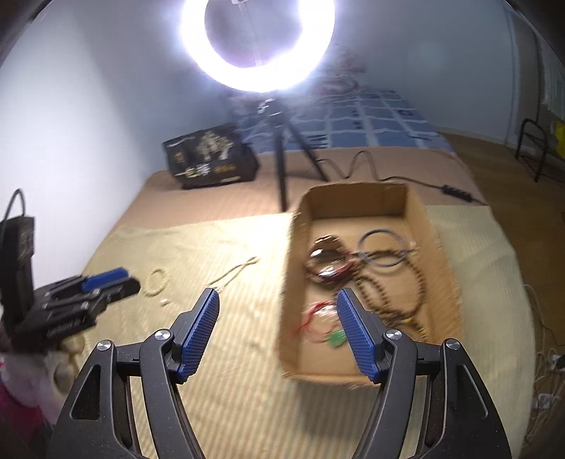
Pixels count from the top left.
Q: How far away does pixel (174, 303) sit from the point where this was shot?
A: 308 mm
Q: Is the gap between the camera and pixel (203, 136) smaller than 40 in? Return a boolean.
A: true
